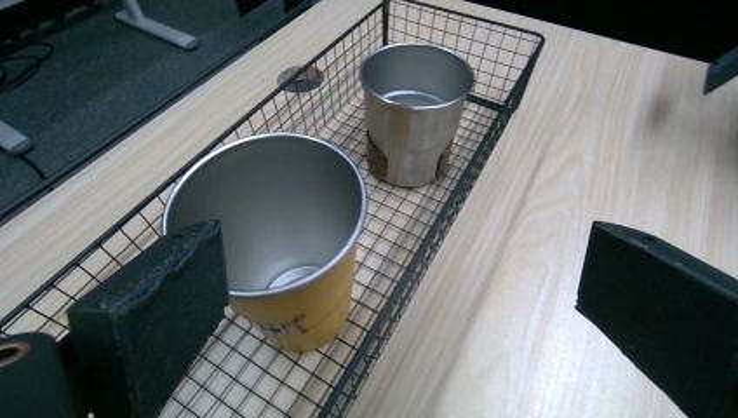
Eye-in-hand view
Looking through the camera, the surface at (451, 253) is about 27cm away.
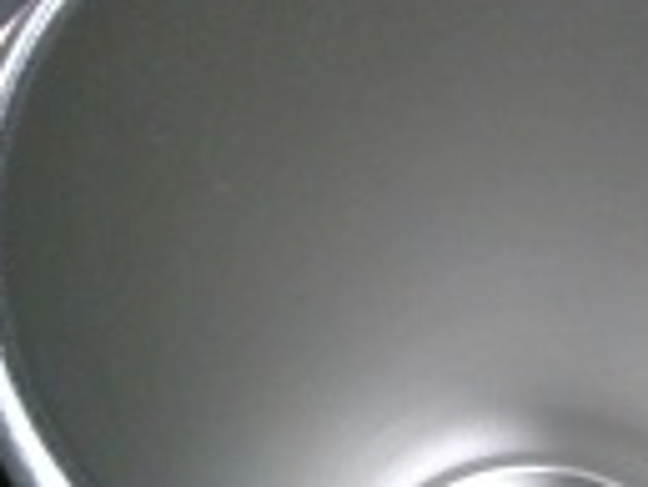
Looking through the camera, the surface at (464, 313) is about 13cm away.
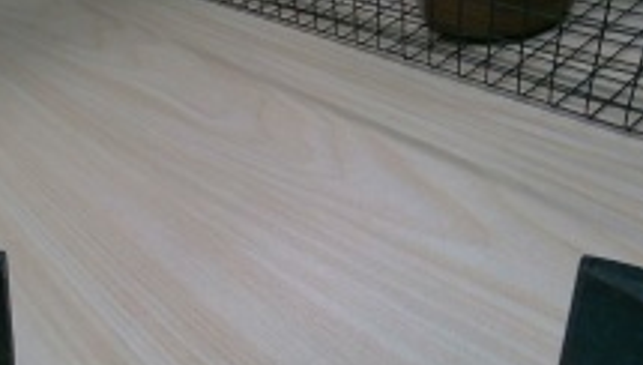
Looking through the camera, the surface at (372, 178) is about 23cm away.
